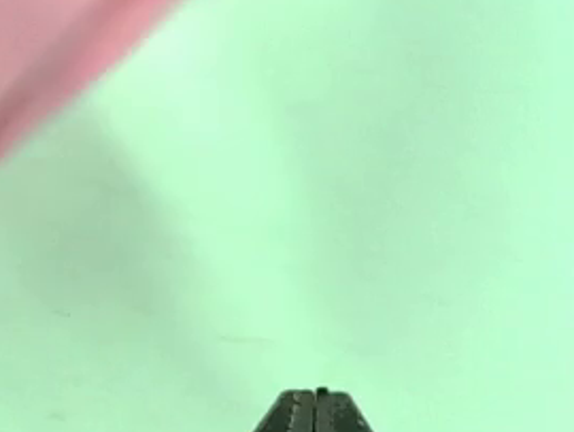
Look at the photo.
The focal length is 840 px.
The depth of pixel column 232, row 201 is 12.6 inches.
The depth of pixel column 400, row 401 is 15.0 inches.
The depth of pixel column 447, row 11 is 12.8 inches.
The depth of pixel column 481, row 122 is 13.7 inches.
